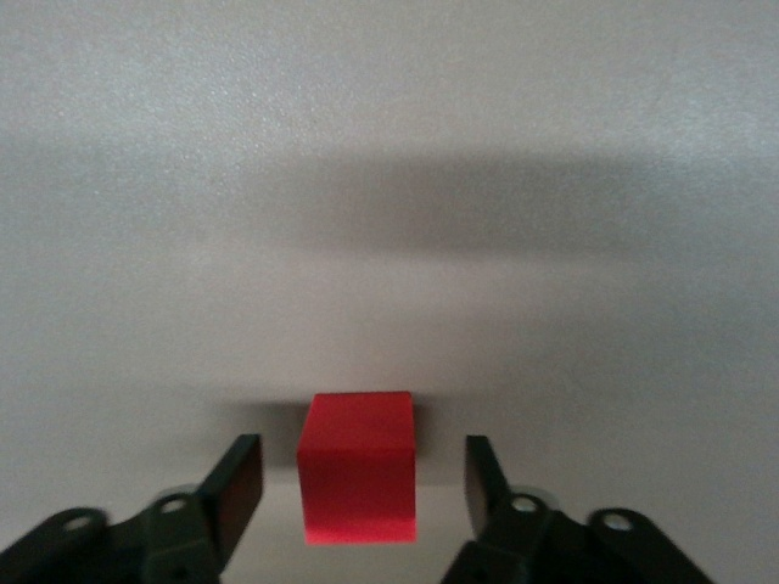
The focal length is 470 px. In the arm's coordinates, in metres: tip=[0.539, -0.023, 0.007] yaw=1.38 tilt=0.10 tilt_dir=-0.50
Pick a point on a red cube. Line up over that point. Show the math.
Red cube: pixel (360, 481)
Going straight down, the gripper lands at: (363, 475)
Gap right in the image ≈ 0.001 m
Gap up in the image ≈ 0.014 m
Image right, in the arm's axes = (cos(yaw), sin(yaw)) = (cos(1.38), sin(1.38)) = (0.190, 0.982)
Image up, in the arm's axes = (-sin(yaw), cos(yaw)) = (-0.982, 0.190)
Move = gap right * image right + gap up * image up = 0.001 * (0.190, 0.982) + 0.014 * (-0.982, 0.190) = (-0.014, 0.004) m
Goal = tip + move = (0.539, -0.023) + (-0.014, 0.004) = (0.525, -0.019) m
Distance to move = sqrt((-0.014)^2 + 0.004^2) = 0.015 m
Already lined up (within 0.02 m)? 0.015 < 0.02, so yes
